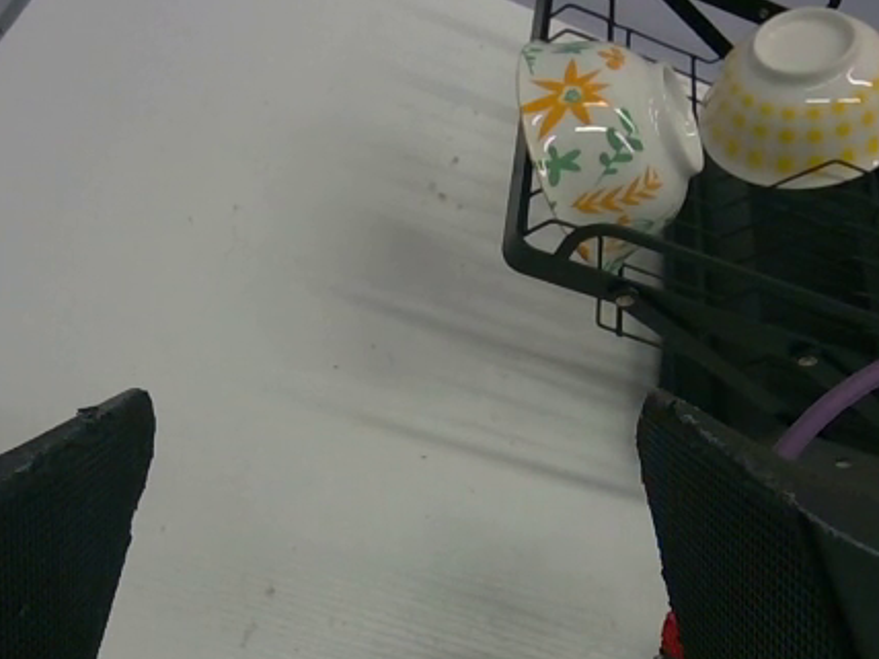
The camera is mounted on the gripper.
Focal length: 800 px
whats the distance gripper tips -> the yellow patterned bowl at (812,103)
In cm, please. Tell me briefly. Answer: From the fingertips, the distance to the yellow patterned bowl at (812,103) comes to 37.9 cm.
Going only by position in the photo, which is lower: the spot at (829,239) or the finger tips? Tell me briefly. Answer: In the photo, the finger tips appear lower than the spot at (829,239).
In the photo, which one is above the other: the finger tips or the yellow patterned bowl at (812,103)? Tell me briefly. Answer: In the photo, the yellow patterned bowl at (812,103) is above the finger tips.
